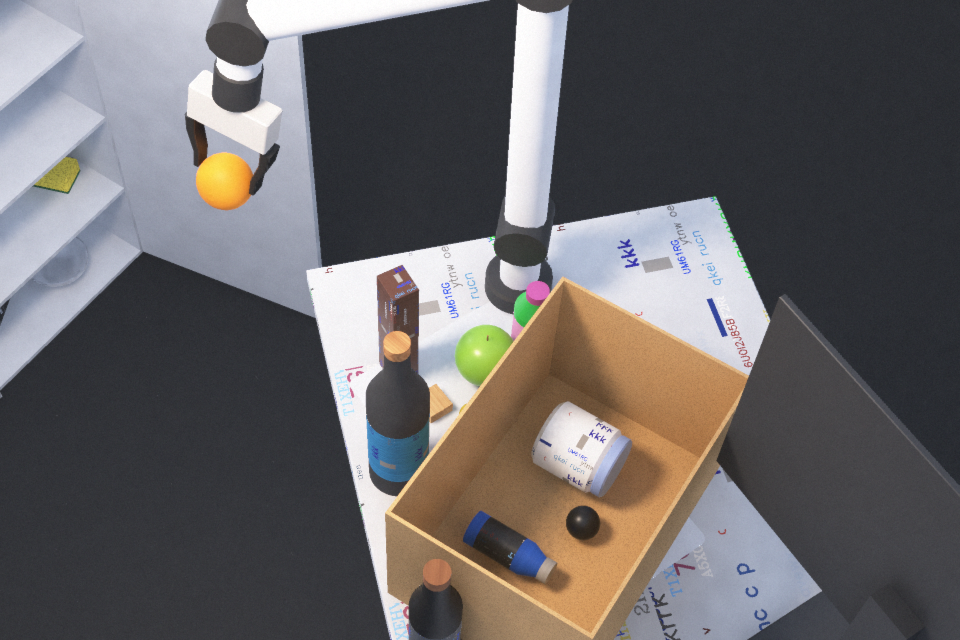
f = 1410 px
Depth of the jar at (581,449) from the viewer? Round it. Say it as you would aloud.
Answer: one hundred seventy-three centimetres
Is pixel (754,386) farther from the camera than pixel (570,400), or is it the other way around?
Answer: pixel (570,400)
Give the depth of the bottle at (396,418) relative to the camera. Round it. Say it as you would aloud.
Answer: one hundred sixty-two centimetres
